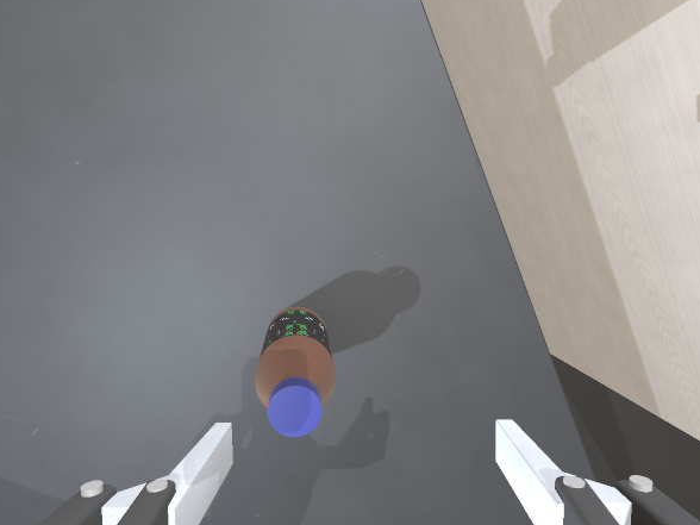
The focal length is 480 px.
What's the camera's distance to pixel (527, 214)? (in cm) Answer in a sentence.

Pixel (527, 214) has a depth from the camera of 106.8 cm.

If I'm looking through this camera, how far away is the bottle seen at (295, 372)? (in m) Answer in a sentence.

From the viewpoint of this photo, the bottle seen at (295, 372) is 0.282 m away.

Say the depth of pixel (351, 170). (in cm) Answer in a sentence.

The camera is separated from pixel (351, 170) by 40.6 cm.

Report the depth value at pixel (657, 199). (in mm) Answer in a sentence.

The range from the camera to pixel (657, 199) is 662 mm.

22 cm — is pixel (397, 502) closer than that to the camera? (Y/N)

N

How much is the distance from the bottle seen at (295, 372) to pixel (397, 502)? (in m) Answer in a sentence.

The real-world distance between the bottle seen at (295, 372) and pixel (397, 502) is approximately 0.243 m.

